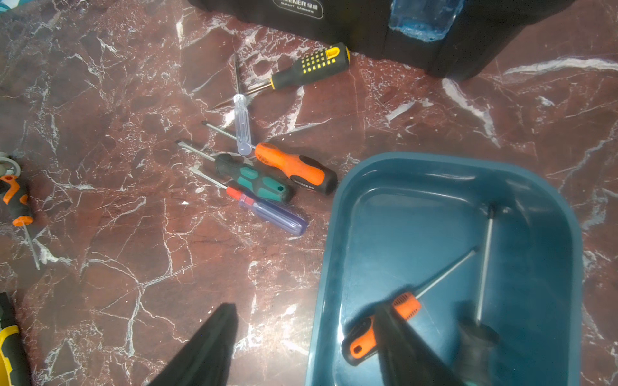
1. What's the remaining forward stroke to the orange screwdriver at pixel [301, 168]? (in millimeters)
150
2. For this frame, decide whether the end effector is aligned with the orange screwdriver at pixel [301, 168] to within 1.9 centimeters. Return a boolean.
true
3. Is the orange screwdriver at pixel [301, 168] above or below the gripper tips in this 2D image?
above
